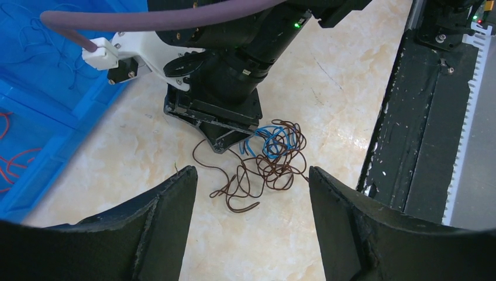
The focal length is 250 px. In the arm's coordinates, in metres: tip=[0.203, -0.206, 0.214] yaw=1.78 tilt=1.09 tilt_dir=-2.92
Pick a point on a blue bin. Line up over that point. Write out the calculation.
Blue bin: at (57, 93)
Where the gripper would land: (255, 187)
Error right in the image ≈ -0.282 m
Error up in the image ≈ 0.128 m
Image right, in the arm's axes = (cos(yaw), sin(yaw)) = (cos(1.78), sin(1.78)) = (-0.208, 0.978)
Image up, in the arm's axes = (-sin(yaw), cos(yaw)) = (-0.978, -0.208)
Move = error right * image right + error up * image up = -0.282 * (-0.208, 0.978) + 0.128 * (-0.978, -0.208) = (-0.067, -0.302) m
Goal = tip + move = (0.203, -0.206) + (-0.067, -0.302) = (0.136, -0.508) m
Length of the move = sqrt((-0.067)^2 + (-0.302)^2) = 0.309 m
Lined up to begin with (within 0.02 m)? 0.309 >= 0.02, so no
